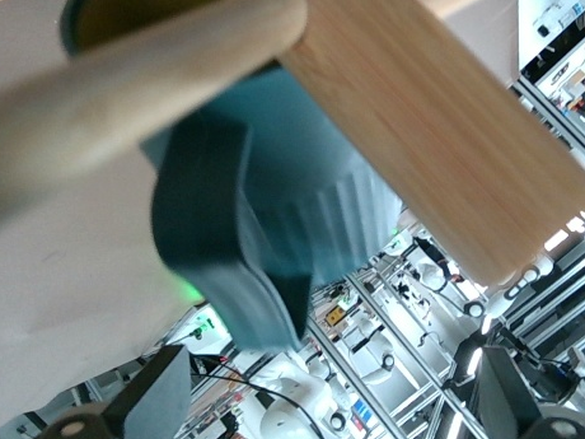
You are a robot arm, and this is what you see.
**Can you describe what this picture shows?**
A tilted close-up shows a blue-green mug and pieces of light wood near two dark gripper fingers, with metal framing and white robot arms in the background.

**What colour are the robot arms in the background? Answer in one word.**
White

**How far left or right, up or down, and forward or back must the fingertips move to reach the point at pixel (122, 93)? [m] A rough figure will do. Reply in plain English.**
My fingers reach the point at pixel (122, 93) once I move 0.03 m to the left, 0.08 m up and 0.08 m back.

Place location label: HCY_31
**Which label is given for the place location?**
The place location label is HCY_31.

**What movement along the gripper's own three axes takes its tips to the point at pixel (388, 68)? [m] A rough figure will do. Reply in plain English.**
Measured from the fingertips in the gripper frame, the point at pixel (388, 68) lies 0.01 m to the right, 0.09 m up and 0.07 m back.

